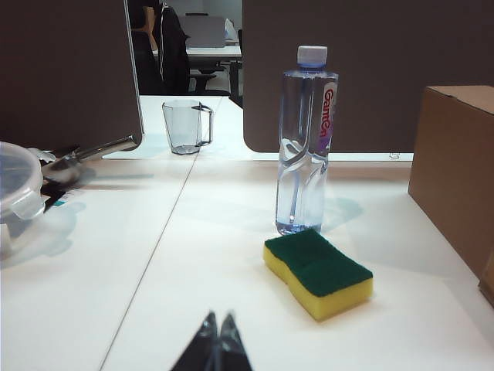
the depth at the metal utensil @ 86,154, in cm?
59.5 centimetres
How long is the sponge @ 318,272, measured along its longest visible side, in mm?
104 millimetres
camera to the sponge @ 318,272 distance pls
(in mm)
350 millimetres
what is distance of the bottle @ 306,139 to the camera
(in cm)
40.1 centimetres
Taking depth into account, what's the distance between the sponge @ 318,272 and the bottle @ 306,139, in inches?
5.9 inches
